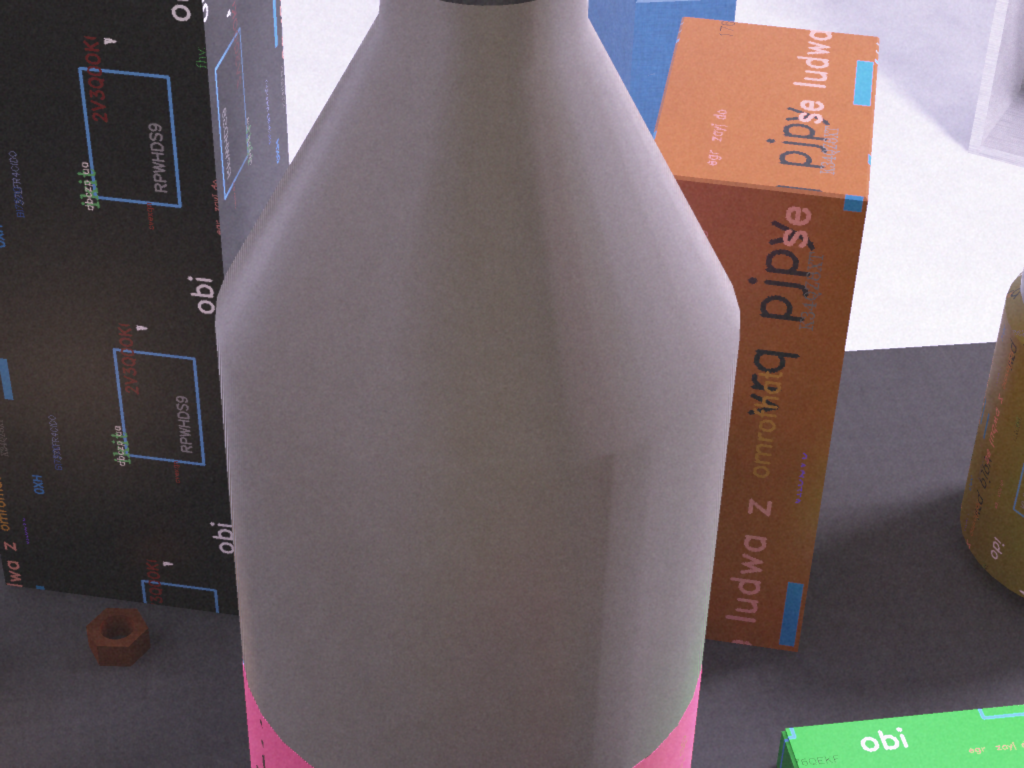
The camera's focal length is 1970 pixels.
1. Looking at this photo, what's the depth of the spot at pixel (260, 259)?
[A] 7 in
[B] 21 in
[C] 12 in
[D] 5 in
C
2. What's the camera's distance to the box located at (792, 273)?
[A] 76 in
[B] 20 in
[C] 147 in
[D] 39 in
B
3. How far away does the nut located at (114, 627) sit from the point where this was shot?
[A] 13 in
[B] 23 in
B
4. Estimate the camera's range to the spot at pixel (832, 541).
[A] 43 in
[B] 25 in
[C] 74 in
B
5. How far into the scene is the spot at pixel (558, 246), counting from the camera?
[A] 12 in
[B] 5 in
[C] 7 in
A
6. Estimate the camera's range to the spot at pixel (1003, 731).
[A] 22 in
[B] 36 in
A
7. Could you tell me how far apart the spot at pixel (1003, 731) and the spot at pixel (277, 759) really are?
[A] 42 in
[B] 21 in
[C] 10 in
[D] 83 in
C
